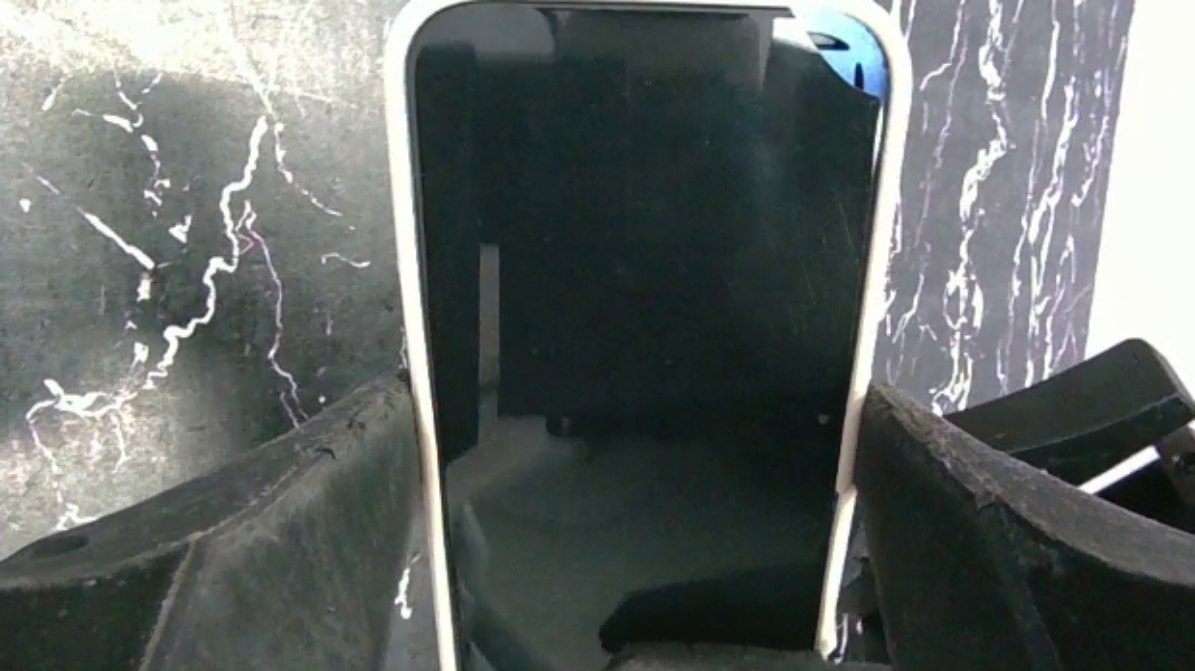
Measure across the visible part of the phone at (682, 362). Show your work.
Real span ≈ 7.5 cm
Endpoints: (409, 362), (870, 362)
Span in pixels = 870 - 409 = 461 px
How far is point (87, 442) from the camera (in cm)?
18.3
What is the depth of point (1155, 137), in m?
0.650
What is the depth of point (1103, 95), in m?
0.607
